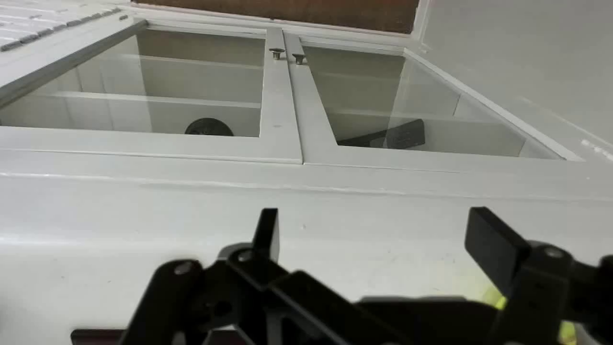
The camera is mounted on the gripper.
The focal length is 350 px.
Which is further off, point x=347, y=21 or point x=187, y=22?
point x=347, y=21

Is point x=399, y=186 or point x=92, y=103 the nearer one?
point x=399, y=186

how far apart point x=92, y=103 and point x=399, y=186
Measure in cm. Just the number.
51.2

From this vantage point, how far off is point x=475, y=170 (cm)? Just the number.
43.0

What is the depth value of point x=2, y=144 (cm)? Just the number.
36.0

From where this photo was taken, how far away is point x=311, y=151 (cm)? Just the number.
42.5

